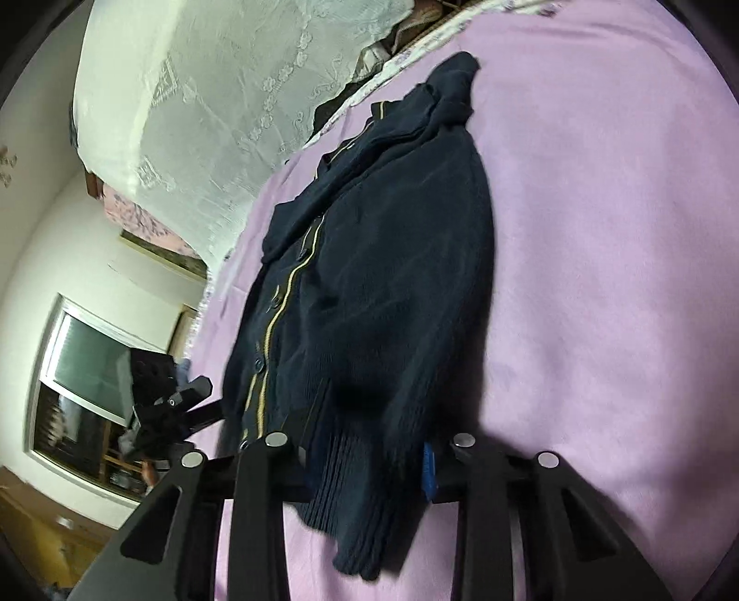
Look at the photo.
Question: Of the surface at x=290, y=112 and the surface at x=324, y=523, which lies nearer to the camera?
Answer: the surface at x=324, y=523

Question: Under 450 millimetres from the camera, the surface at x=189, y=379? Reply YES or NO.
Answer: NO

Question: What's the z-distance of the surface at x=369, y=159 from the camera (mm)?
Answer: 229 millimetres

